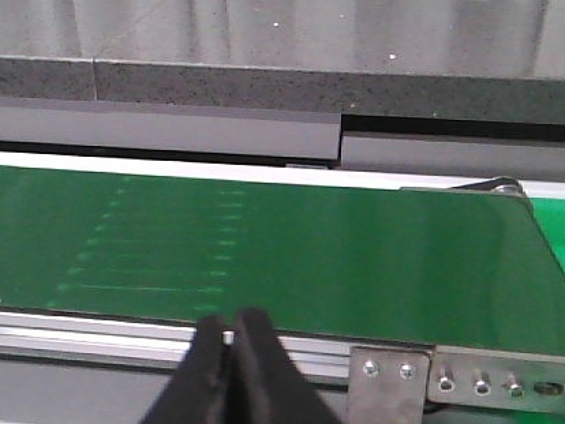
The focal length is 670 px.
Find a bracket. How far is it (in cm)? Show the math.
Location: (386, 376)
Endpoints: (347, 404), (422, 411)
Size in pixels = √((422 - 347)² + (411 - 404)²) = 75 px
Real size ≈ 3.3 cm
Depth = focal length · real size / size in pixels = 670 · 3.3 / 75 = 29.5 cm
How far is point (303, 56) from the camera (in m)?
0.618
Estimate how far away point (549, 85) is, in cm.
55.4
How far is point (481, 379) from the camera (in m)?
0.289
